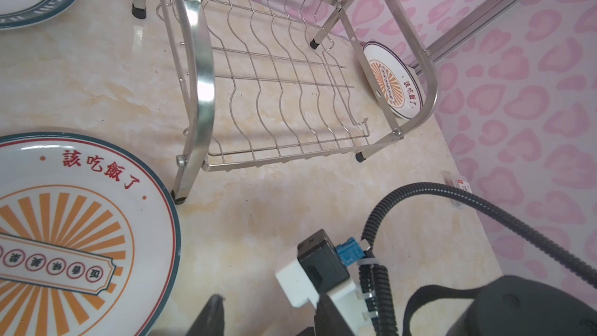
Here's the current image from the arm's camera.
Estimate how far from the lens the dish rack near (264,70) is.
=> 37.6cm.
